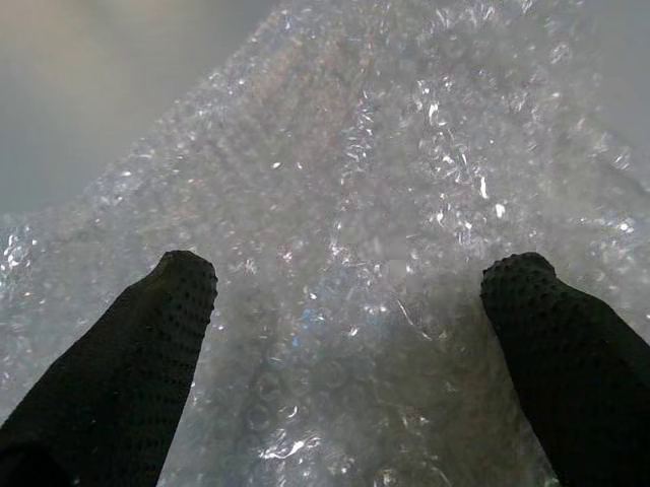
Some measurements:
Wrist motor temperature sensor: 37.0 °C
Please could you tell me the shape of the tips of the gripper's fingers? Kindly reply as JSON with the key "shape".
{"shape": "rounded"}
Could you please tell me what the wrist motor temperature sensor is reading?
The wrist motor temperature sensor reads 37.0 °C.
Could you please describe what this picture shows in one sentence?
Two black, textured gripper fingers are positioned over a crinkled sheet of clear bubble wrap, with a plain grey surface visible behind it.
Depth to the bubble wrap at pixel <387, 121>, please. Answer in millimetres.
129 mm.
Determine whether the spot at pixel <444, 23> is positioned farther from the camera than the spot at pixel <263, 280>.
Yes.
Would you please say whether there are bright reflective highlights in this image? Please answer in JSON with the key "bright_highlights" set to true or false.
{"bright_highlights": true}
